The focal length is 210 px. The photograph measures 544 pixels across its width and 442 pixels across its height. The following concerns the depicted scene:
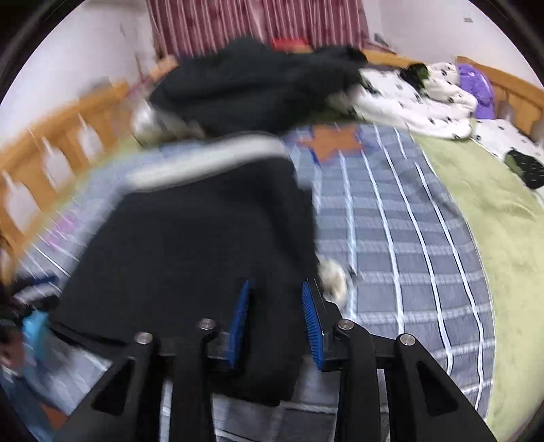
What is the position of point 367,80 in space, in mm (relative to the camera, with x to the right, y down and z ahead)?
(353, -586, 601)

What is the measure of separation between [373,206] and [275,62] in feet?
1.25

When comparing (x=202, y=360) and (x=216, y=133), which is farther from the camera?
(x=216, y=133)

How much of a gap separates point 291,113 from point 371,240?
0.32 meters

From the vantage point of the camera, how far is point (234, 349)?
65 millimetres

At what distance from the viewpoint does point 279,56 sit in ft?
1.15

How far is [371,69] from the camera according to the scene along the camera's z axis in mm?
683

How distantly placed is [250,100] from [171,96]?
0.24 metres

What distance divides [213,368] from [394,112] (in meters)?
0.66

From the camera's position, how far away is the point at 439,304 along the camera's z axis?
0.14m

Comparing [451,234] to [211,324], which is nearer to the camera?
[211,324]

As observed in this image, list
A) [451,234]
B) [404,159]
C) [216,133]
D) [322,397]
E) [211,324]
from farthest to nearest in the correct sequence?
[216,133] > [404,159] > [451,234] > [322,397] > [211,324]

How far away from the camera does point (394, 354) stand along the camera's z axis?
6.0 cm

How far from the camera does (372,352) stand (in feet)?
0.19

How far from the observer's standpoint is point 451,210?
0.20m

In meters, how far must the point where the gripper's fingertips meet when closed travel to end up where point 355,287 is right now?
0.08

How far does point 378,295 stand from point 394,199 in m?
0.15

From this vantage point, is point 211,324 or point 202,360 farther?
point 211,324

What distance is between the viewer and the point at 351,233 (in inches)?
8.65

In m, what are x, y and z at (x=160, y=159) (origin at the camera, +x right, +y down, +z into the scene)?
(-0.291, -0.183, 0.450)

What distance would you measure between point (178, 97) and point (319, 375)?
60.1 cm

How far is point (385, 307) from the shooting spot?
152 millimetres

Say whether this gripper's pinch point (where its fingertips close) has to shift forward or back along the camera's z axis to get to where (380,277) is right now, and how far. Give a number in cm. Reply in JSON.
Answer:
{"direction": "forward", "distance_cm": 4.5}

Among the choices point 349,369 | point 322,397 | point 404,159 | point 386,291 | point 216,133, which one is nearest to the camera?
point 349,369

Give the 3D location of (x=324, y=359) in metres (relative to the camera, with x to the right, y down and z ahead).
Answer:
(0.017, 0.045, 0.063)

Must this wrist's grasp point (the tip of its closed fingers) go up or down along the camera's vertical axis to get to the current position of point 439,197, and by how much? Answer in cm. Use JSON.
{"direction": "up", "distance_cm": 8.4}

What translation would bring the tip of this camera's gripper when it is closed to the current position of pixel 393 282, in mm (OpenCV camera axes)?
(107, 10, 38)
